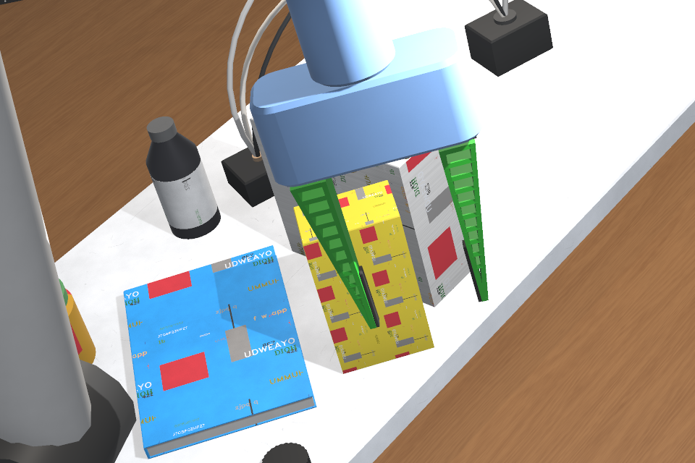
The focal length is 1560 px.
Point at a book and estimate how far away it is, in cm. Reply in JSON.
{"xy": [215, 352], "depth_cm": 155.2}
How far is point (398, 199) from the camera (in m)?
1.48
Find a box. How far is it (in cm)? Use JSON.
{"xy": [383, 278], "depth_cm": 144.7}
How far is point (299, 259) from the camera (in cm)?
166.3
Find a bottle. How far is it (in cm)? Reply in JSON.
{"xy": [180, 181], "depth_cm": 168.6}
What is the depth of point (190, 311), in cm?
161.1
